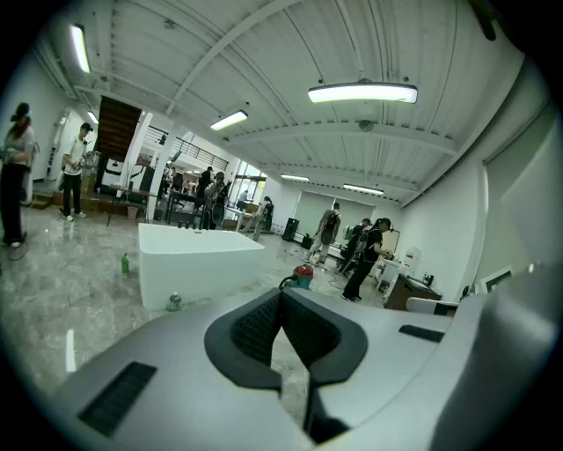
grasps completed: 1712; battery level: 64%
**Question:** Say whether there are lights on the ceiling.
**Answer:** Yes, there are several.

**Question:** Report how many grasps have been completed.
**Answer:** 1712 grasps have been completed.

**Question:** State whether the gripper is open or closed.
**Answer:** It's open.

**Question:** Tell me if point (x=345, y=236) is beyond 500 cm from the camera. Return a boolean.
**Answer:** false

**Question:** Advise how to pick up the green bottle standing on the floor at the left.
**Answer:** Grip its sides gently, keep upright.

**Question:** Work out how far the spot at pixel (x=302, y=276) is from the camera's viewpoint.
**Answer:** approx. 192 cm

**Question:** Estimate the distance between the camera and point (x=257, y=285).
**Answer:** approx. 192 cm

